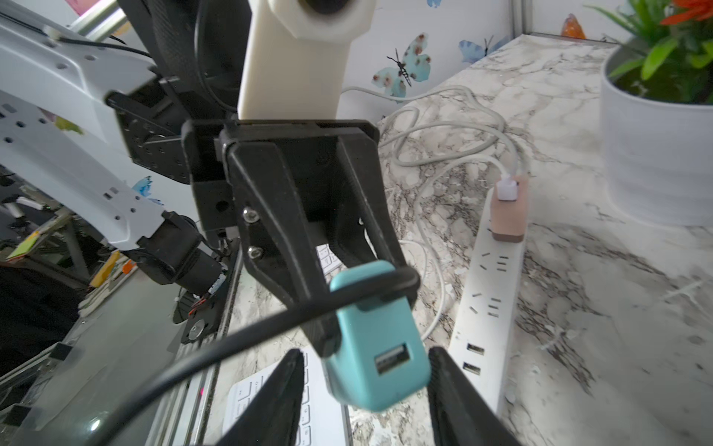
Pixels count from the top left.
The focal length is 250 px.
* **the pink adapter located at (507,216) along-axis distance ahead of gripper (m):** 0.14
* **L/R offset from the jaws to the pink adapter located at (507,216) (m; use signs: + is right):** +0.13
